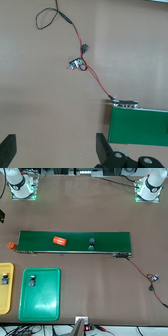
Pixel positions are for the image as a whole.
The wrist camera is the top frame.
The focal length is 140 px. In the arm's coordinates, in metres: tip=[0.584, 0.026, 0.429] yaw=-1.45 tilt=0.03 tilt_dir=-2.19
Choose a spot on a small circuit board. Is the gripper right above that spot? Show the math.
Small circuit board: pixel (76, 64)
Going straight down, the gripper lands at: (61, 88)
Offset right in the picture ~ 0.070 m
Offset up in the picture ~ 0.103 m
Picture right, in the arm's axes = (cos(yaw), sin(yaw)) = (cos(-1.45), sin(-1.45)) = (0.121, -0.993)
Picture up, in the arm's axes = (-sin(yaw), cos(yaw)) = (0.993, 0.121)
Move = offset right * picture right + offset up * picture up = 0.070 * (0.121, -0.993) + 0.103 * (0.993, 0.121) = (0.111, -0.057) m
Goal = tip + move = (0.584, 0.026) + (0.111, -0.057) = (0.695, -0.031) m
Length of the move = sqrt(0.111**2 + (-0.057)**2) = 0.125 m
Lined up (within 0.02 m)? 0.125 >= 0.02, so no
